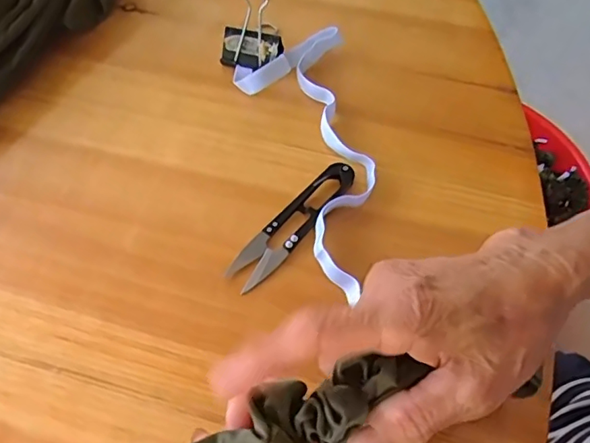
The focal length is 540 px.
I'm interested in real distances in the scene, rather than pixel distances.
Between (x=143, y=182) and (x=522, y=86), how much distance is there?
1.316 meters

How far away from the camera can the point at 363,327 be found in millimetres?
199

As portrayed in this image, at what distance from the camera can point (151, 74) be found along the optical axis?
396 millimetres

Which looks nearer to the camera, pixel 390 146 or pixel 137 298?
pixel 137 298

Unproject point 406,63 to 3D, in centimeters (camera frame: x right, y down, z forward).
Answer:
(8.2, -11.6, 40.0)

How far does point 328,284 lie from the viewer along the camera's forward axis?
0.310 metres

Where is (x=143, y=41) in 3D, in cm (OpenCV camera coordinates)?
(-11.7, -13.8, 41.4)

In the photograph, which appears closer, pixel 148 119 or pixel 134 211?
pixel 134 211

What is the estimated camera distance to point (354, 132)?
0.366m

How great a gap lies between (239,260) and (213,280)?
19mm

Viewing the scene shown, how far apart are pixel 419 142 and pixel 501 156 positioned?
5.4 centimetres

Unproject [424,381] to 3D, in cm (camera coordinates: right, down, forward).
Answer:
(5.1, 6.3, 21.3)

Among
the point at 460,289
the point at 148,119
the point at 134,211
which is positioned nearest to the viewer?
the point at 460,289

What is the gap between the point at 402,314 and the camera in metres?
0.199

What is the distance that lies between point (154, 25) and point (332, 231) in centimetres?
22.8

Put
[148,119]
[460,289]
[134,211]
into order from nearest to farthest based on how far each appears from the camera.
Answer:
[460,289] → [134,211] → [148,119]

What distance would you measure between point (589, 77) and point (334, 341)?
1.488m

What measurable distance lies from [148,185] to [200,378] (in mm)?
131

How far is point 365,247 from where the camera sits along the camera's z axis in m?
0.330

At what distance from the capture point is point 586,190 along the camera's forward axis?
0.994 meters

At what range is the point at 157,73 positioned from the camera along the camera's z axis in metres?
0.396

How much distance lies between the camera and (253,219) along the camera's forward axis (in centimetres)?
33.2

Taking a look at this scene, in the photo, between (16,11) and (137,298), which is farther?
(16,11)
